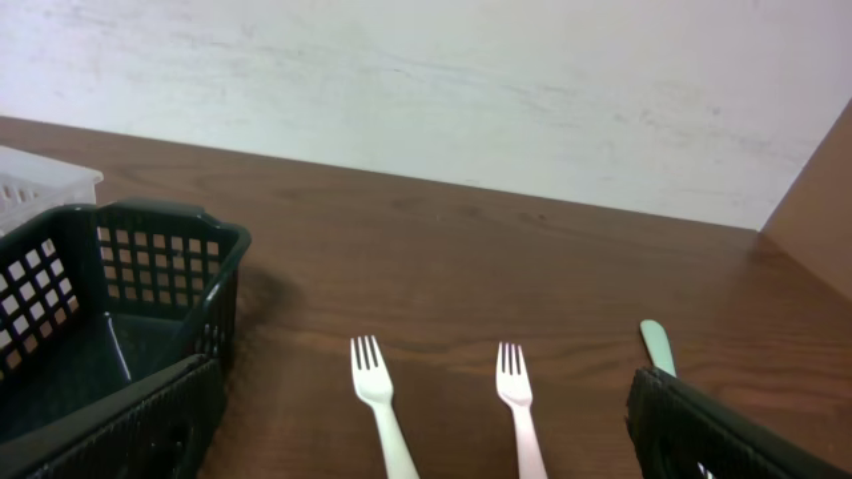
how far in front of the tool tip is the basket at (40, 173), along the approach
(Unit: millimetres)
About 227 mm
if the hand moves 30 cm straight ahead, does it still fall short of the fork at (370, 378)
No
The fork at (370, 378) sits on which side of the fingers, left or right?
Left
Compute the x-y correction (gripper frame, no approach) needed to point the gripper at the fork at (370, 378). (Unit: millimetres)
Left: 37 mm, then down: 147 mm
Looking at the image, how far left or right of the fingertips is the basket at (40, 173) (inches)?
Left: 10.9 in
